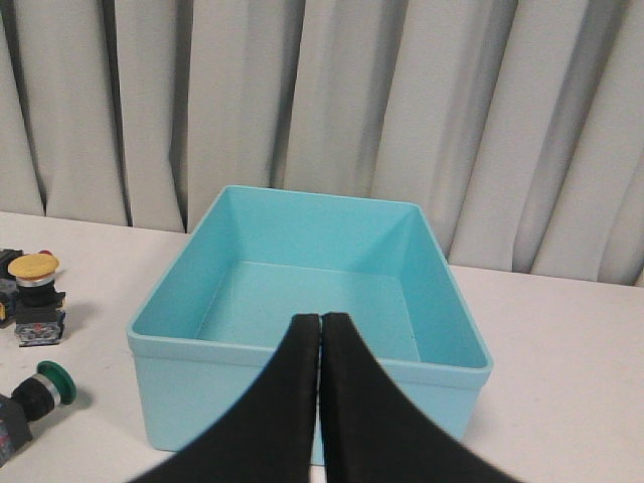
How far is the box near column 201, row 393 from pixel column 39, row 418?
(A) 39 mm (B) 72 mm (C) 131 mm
(C) 131 mm
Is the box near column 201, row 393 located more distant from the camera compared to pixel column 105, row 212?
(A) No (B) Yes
(A) No
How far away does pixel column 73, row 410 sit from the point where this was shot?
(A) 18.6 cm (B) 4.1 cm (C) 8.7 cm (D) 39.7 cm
(D) 39.7 cm
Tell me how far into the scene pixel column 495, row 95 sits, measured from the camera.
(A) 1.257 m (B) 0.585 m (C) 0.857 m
(B) 0.585 m
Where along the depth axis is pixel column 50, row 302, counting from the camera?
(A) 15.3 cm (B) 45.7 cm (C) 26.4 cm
(B) 45.7 cm
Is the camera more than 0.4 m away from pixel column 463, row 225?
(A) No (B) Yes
(B) Yes
